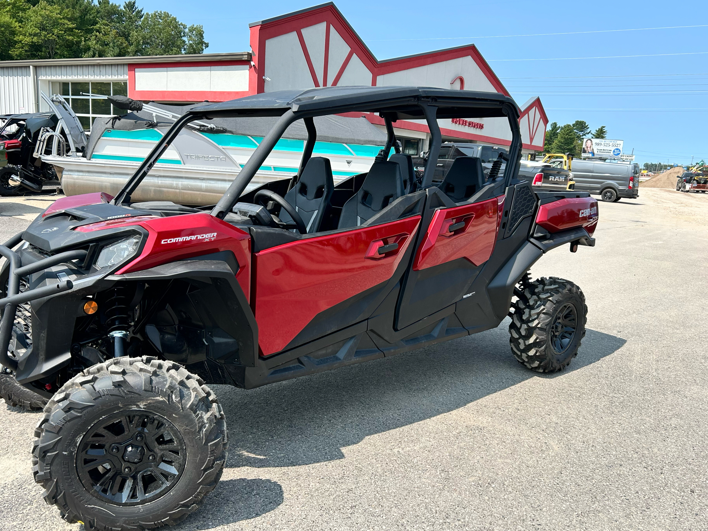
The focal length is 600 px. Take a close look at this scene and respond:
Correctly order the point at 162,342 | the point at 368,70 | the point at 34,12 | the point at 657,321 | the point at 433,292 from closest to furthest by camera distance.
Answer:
the point at 162,342 → the point at 433,292 → the point at 657,321 → the point at 368,70 → the point at 34,12

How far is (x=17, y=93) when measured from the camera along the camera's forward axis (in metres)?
25.5

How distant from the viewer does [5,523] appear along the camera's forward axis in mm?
2547

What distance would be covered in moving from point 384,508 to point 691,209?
1015 inches

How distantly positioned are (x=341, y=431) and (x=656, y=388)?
2.58m

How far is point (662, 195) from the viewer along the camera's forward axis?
1376 inches

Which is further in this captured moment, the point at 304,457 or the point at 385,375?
the point at 385,375

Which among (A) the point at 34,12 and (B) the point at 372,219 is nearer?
(B) the point at 372,219

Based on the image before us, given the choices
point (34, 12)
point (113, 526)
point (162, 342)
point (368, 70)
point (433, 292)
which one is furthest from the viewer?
point (34, 12)

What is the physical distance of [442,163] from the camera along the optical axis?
8444 millimetres

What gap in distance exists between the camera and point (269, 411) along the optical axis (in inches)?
149

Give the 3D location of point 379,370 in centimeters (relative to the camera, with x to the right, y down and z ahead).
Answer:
(20, 81, 467)

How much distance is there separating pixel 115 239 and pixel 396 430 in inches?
78.2

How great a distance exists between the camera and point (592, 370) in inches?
193

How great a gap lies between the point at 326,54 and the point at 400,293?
18.6 meters

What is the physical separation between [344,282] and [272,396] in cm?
116

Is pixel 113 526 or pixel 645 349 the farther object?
pixel 645 349

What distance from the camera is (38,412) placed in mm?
3575

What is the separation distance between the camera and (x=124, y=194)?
3.70m

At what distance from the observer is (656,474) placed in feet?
10.7

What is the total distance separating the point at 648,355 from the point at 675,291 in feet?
10.6

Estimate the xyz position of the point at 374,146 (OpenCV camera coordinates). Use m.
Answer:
(0.44, -2.55, 12.89)

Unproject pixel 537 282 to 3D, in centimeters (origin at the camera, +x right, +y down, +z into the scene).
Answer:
(147, 14, 485)
